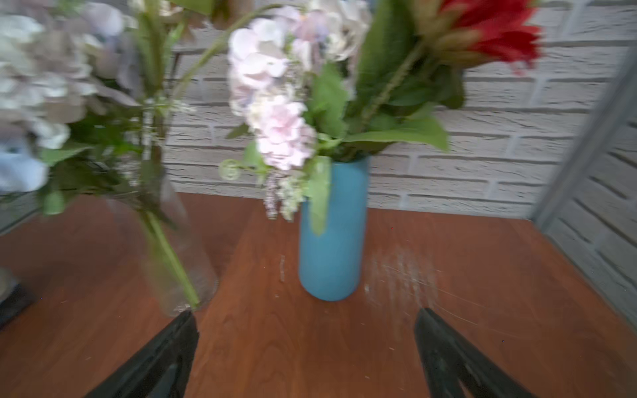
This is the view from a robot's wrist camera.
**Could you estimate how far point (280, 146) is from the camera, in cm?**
13.5

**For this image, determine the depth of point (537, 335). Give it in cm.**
29.5

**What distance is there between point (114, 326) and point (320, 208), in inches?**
14.4

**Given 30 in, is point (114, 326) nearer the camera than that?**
Yep

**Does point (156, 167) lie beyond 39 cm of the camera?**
Nope

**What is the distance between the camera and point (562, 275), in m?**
0.363

